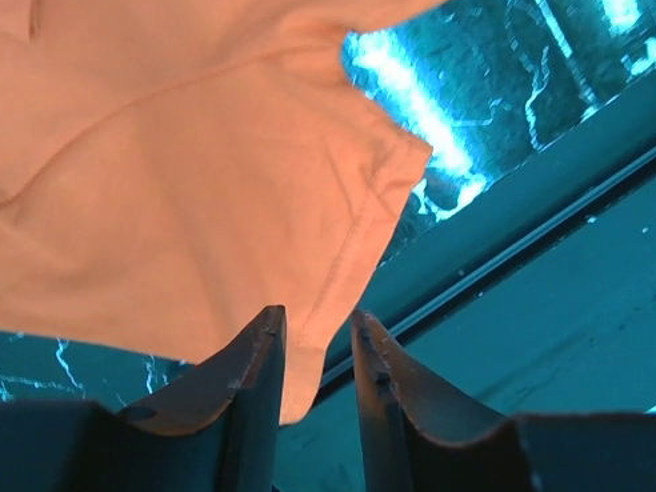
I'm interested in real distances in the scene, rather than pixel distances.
distance from point <355, 434> to point <531, 319> is roughly 11 centimetres
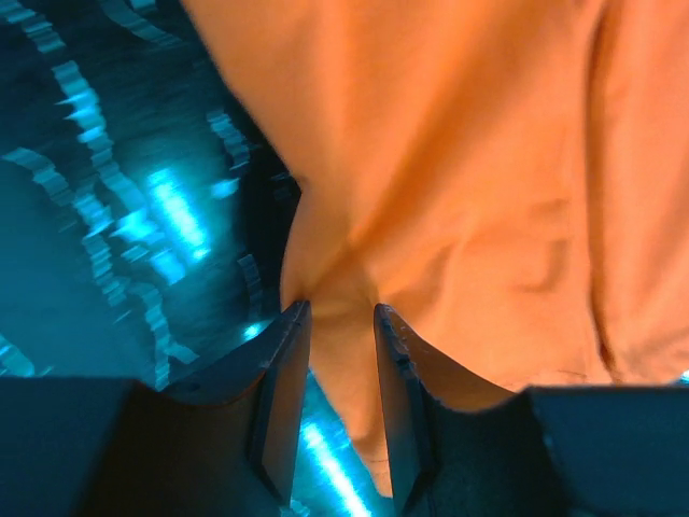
distance from point <447, 461> to point <435, 247> is roughly 11 centimetres
